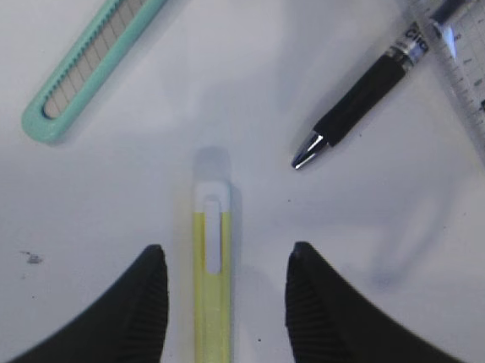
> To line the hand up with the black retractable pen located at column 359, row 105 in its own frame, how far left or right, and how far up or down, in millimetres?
right 52 millimetres and up 30 millimetres
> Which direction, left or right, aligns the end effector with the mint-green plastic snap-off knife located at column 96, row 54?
left
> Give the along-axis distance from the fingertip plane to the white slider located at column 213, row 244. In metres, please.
0.035 metres
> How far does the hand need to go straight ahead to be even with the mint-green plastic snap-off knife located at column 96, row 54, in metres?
0.057 metres
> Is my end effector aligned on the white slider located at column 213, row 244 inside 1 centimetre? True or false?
false
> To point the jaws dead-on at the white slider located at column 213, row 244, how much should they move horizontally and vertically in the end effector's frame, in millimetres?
left 4 millimetres and down 20 millimetres
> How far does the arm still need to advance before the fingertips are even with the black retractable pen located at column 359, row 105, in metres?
0.053 metres
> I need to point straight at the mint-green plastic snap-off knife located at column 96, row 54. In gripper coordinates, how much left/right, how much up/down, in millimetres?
left 45 millimetres and up 48 millimetres
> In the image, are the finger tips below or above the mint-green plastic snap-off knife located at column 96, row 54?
below
